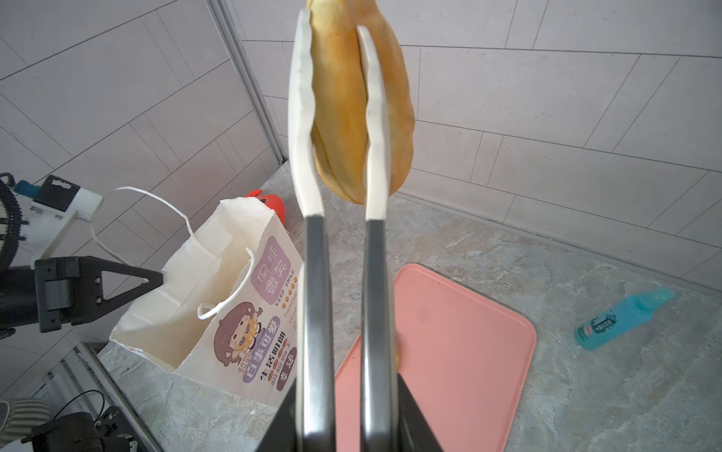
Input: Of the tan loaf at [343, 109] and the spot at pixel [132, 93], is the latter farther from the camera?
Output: Yes.
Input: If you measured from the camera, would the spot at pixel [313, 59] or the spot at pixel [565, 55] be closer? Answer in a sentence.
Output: From the camera's viewpoint, the closer of the spot at pixel [313, 59] and the spot at pixel [565, 55] is the spot at pixel [313, 59].
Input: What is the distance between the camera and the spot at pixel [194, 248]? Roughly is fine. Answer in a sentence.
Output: The depth at the spot at pixel [194, 248] is 38 cm.
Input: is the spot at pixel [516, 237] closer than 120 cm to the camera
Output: Yes.
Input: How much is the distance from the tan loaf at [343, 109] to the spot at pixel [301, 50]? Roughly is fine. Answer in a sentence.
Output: The 3D distance between the tan loaf at [343, 109] and the spot at pixel [301, 50] comes to 2 cm.
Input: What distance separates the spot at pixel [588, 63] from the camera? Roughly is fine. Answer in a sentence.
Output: In camera coordinates, the spot at pixel [588, 63] has a depth of 36 cm.
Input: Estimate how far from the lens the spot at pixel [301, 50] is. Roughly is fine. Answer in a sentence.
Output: The image puts the spot at pixel [301, 50] at a depth of 9 cm.
